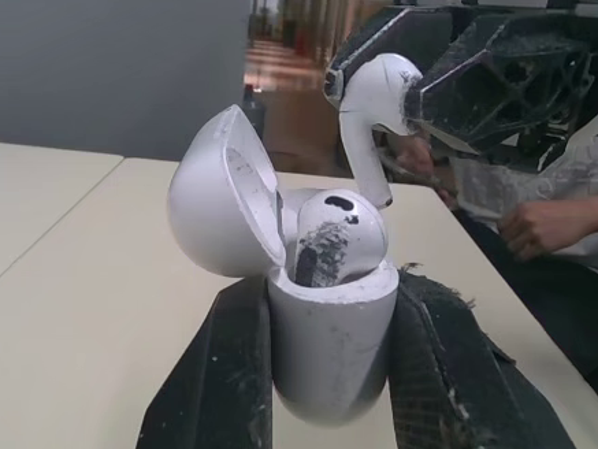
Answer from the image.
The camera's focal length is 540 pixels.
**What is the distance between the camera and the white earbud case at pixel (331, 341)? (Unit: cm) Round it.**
Close to 8 cm.

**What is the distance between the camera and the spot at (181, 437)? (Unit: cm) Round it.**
Close to 6 cm.

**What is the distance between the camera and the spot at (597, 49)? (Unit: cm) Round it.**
Close to 15 cm.

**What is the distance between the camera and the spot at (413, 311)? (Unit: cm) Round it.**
Close to 8 cm.

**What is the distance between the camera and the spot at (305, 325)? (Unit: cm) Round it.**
Close to 8 cm.

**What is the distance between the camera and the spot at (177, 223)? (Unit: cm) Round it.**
Close to 8 cm.

